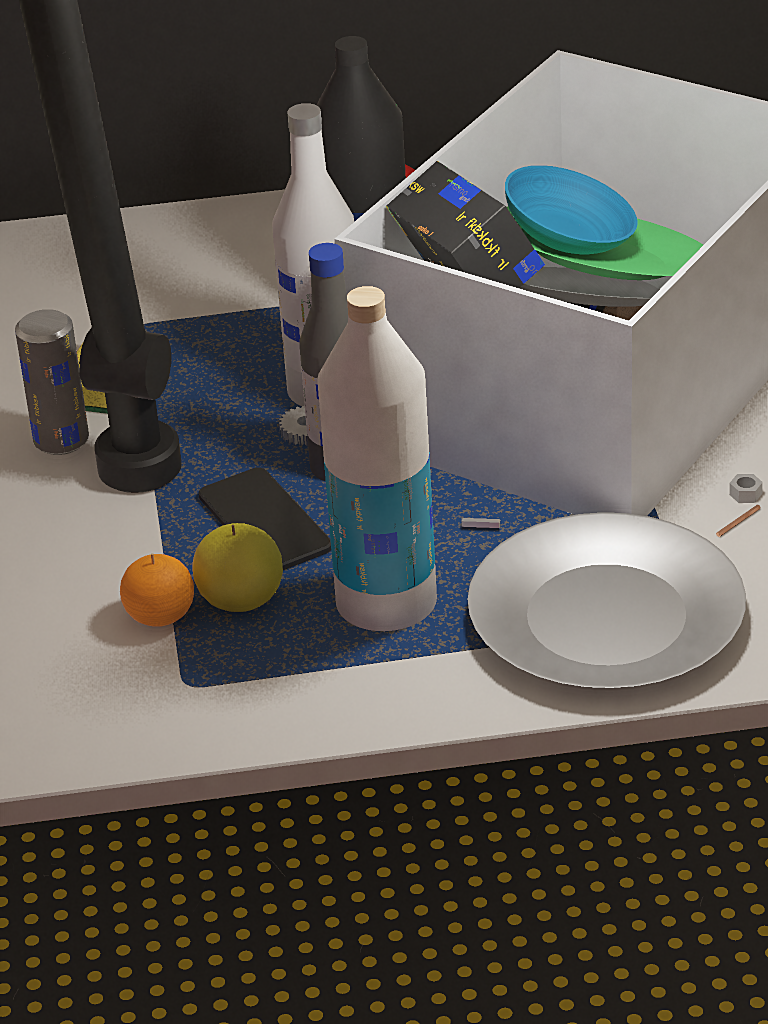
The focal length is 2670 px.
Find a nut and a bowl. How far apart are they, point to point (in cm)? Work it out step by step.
Nut: at (745, 488), depth: about 239.2 cm
Bowl: at (568, 209), depth: about 251.3 cm
Offset across the image: about 30.4 cm
Depth offset = 251.3 - 239.2 = 12.1 cm
Total distance = sqrt(offset across the image^2 + depth offset^2) = sqrt(30.4^2 + 12.1^2) = 32.7 cm
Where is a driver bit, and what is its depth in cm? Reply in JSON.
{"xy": [738, 520], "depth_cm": 237.1}
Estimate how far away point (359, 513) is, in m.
2.208
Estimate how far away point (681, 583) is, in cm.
230.0
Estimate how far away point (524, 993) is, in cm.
283.3
